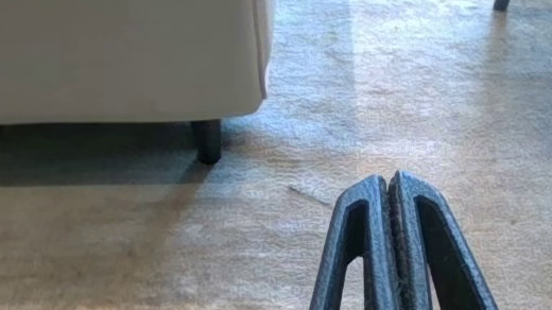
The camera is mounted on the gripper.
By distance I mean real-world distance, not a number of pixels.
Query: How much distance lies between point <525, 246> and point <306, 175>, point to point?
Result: 33.3 centimetres
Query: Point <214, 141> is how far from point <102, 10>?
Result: 29.4 centimetres
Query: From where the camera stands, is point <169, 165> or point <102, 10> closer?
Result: Point <102, 10>
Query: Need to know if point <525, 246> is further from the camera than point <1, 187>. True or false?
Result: False
